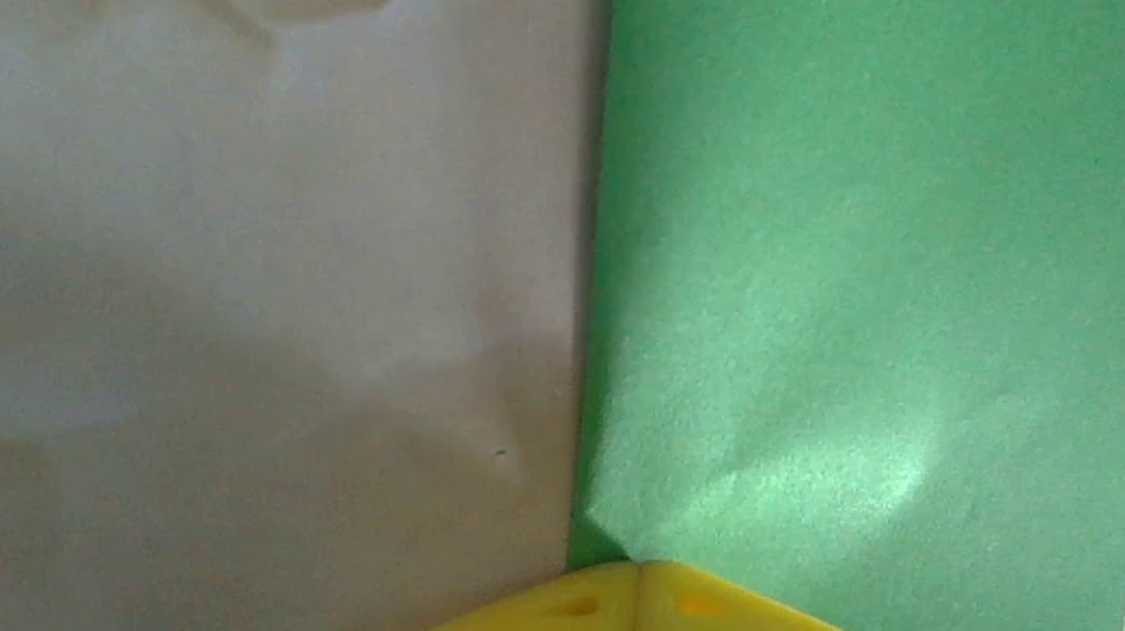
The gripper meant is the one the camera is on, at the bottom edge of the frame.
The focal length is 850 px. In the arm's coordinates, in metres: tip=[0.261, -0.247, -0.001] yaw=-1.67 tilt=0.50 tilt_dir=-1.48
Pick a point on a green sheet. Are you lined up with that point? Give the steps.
Green sheet: at (936, 11)
Where the gripper would land: (631, 603)
Offset right in the image ≈ 0.028 m
Offset up in the image ≈ 0.062 m
Image right, in the arm's axes = (cos(yaw), sin(yaw)) = (cos(-1.67), sin(-1.67)) = (-0.099, -0.995)
Image up, in the arm's axes = (-sin(yaw), cos(yaw)) = (0.995, -0.099)
Move = offset right * image right + offset up * image up = 0.028 * (-0.099, -0.995) + 0.062 * (0.995, -0.099) = (0.059, -0.034) m
New position = tip + move = (0.261, -0.247) + (0.059, -0.034) = (0.320, -0.281) m
Length of the move = sqrt(0.059^2 + (-0.034)^2) = 0.068 m
Lined up (within 0.02 m)? 0.068 >= 0.02, so no
